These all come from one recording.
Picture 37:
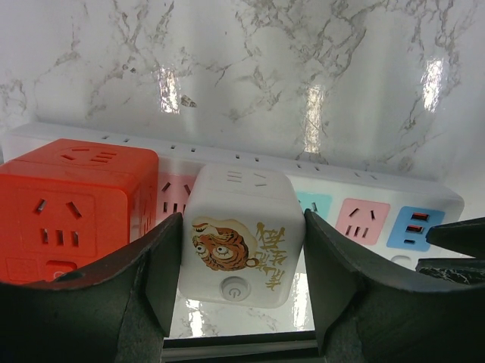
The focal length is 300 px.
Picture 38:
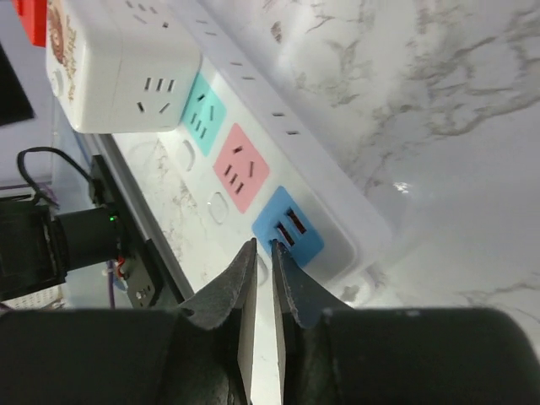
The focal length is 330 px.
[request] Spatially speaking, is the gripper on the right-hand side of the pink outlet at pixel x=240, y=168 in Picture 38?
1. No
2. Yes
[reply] 2. Yes
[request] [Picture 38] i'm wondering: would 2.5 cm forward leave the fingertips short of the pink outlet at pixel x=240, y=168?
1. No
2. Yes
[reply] 2. Yes
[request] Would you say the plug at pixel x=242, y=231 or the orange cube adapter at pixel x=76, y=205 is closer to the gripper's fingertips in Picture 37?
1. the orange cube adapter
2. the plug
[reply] 2. the plug
